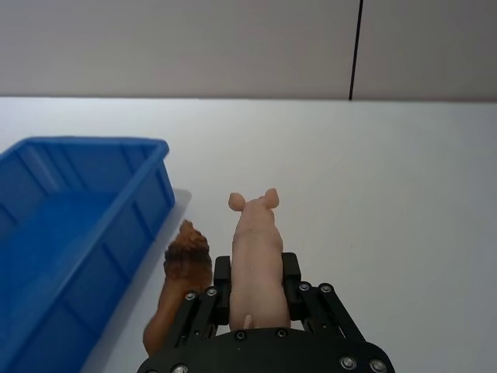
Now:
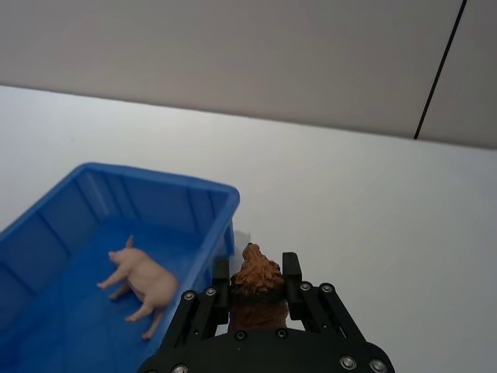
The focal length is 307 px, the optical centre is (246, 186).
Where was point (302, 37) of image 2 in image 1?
[233, 14]
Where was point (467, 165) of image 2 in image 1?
[395, 115]
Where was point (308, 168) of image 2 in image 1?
[249, 133]
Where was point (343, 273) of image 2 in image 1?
[274, 212]
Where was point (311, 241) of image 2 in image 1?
[246, 190]
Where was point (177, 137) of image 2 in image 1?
[128, 122]
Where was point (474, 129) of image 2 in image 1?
[399, 84]
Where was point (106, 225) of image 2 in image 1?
[55, 198]
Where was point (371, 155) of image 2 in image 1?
[308, 116]
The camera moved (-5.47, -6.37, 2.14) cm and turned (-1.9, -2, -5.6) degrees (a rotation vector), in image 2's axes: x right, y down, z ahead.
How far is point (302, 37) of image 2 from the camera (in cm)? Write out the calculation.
Match in image 1: (233, 14)
Lens distortion: small
With the camera's turn undone = (233, 14) rotated by (1.9, 2, 5.6) degrees = (261, 0)
Parallax in x = 261 − 302 = -41 px
Pixels from centre = 261 − 246 = 15 px
Depth = (focal length × move right − pixels from centre × move ahead) / parallax = (307 × (-5.47) − 15 × 2.14) / (-41) = (-1679.29 − 32.1) / (-41) = -1711.39 / (-41) = 41.7 cm
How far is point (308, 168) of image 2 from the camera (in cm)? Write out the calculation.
Match in image 1: (249, 133)
Lens distortion: small
With the camera's turn undone = (249, 133) rotated by (1.9, 2, 5.6) degrees = (265, 123)
Parallax in y = 123 − 168 = -45 px
Pixels from centre = 123 − 186 = -63 px
Depth = (focal length × move down − pixels from centre × move ahead) / parallax = (307 × (-6.37) − (-63) × 2.14) / (-45) = (-1955.59 − (-134.82)) / (-45) = -1820.77 / (-45) = 40.5 cm
